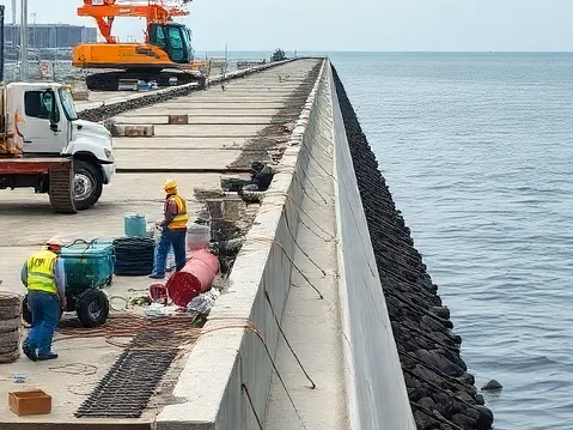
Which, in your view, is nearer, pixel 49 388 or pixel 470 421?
pixel 49 388

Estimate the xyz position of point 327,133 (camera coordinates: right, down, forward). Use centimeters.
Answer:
(131, -264, 4227)

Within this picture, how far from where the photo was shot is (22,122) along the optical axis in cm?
2429

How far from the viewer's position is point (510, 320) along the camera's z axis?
110 ft

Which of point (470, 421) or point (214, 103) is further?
point (214, 103)

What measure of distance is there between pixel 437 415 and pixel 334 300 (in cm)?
437

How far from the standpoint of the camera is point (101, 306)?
1428 cm

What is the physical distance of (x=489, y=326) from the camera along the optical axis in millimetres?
32943

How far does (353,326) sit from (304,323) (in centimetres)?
60

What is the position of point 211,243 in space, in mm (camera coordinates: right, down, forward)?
(-1049, 399, 18077)

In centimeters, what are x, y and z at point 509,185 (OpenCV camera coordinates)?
(1099, -153, 6570)

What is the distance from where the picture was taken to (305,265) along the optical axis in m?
18.9

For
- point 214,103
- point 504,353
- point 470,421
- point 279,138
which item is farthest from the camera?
point 214,103

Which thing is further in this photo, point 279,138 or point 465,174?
point 465,174

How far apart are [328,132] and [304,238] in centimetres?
2204

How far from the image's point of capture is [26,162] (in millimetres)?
23600

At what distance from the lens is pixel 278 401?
1241 cm

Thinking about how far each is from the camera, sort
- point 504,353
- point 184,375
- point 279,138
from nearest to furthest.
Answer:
point 184,375, point 504,353, point 279,138

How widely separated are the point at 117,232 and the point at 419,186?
4582 centimetres

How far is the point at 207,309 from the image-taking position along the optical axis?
553 inches

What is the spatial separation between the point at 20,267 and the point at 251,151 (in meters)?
16.2

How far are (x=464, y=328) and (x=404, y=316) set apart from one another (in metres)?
5.31

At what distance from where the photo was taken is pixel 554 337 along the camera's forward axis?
31622 mm
